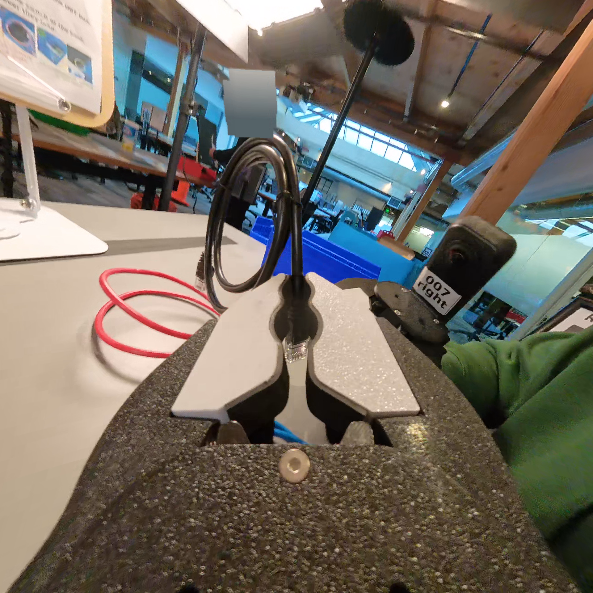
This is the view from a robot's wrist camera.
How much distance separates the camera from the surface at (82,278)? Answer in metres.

0.296

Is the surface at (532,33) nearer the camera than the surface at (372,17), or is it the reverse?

surface at (372,17)

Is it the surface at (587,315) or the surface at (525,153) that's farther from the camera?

surface at (525,153)

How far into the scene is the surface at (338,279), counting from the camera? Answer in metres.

0.535

